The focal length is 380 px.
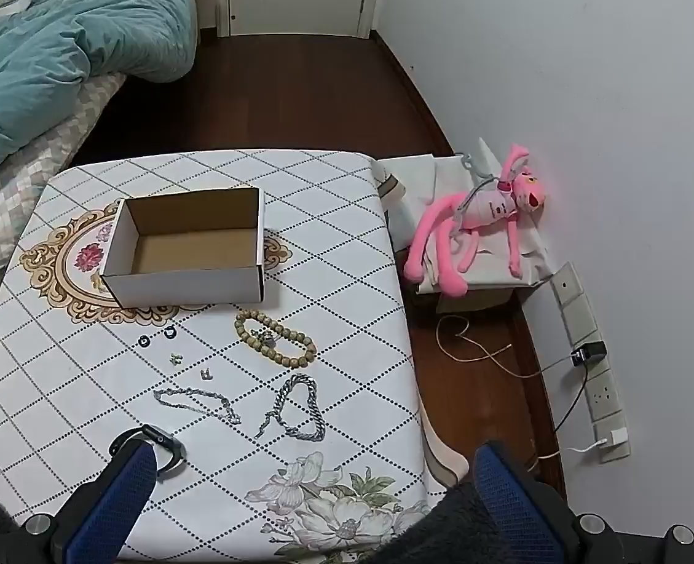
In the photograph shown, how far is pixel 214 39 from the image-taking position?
1882mm

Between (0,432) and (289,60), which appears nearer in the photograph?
(0,432)

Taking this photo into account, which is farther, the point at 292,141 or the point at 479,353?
the point at 292,141

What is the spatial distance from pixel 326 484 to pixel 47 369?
35.0 centimetres

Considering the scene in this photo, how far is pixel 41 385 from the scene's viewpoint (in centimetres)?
32.3

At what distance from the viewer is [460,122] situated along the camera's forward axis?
120.7 cm

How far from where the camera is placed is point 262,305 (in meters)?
0.428

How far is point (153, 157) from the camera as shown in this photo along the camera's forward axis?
55.4 cm

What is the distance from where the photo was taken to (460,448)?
0.798m

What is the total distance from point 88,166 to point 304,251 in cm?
43.0

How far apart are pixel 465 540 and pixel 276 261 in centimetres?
37.3

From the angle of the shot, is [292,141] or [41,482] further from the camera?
[292,141]

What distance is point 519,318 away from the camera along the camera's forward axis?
37.21 inches

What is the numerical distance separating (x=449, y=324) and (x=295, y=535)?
0.755 m

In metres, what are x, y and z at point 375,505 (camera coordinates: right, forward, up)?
(0.032, 0.324, -0.216)

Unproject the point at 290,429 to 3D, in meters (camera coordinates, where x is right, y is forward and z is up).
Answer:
(-0.055, 0.352, -0.145)

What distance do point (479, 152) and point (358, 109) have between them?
72.9 centimetres

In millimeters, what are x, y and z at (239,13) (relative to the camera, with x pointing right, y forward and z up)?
(-588, 1803, 1647)

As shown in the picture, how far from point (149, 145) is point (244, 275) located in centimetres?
117.0

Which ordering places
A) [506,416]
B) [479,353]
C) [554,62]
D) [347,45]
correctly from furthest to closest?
[347,45] > [479,353] > [506,416] > [554,62]

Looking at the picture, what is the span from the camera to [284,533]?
0.962ft

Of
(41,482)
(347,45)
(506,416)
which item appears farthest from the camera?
(347,45)

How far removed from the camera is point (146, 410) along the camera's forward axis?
1.110 ft
